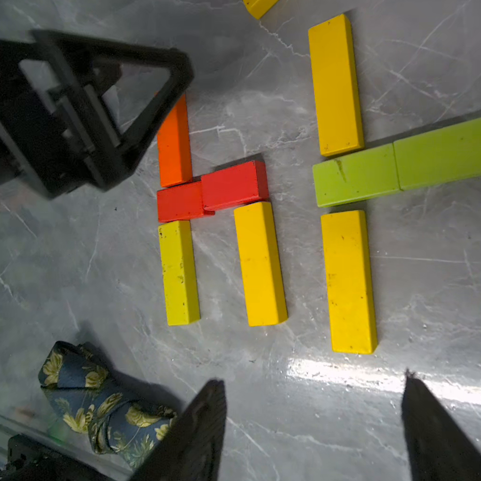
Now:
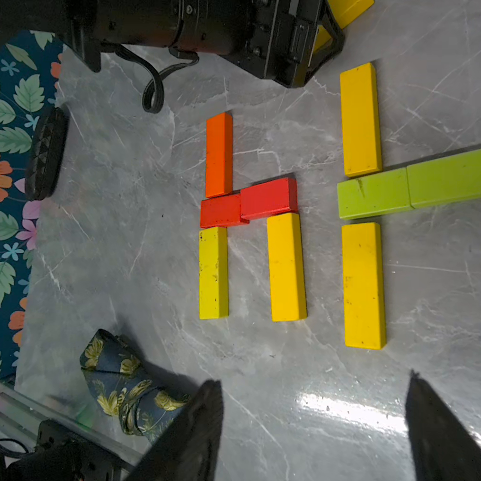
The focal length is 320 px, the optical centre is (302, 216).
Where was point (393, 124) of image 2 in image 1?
[375, 90]
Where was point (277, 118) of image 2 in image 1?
[237, 88]
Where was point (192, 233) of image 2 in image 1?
[151, 228]
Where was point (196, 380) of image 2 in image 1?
[172, 389]
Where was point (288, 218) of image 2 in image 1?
[258, 208]
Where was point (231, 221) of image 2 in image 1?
[193, 213]
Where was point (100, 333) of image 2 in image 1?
[59, 345]
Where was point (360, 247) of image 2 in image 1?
[343, 239]
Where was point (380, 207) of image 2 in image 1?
[364, 192]
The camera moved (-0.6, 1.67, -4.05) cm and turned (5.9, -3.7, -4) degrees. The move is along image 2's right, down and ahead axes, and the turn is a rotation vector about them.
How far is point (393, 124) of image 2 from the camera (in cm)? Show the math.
In image 1: (375, 90)
Lens distortion: small, but non-square pixels can throw off triangulation
Depth by eye ~ 27.1 cm
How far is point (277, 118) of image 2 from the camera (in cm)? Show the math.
In image 1: (237, 88)
Lens distortion: small, but non-square pixels can throw off triangulation
Depth by eye ~ 33.6 cm
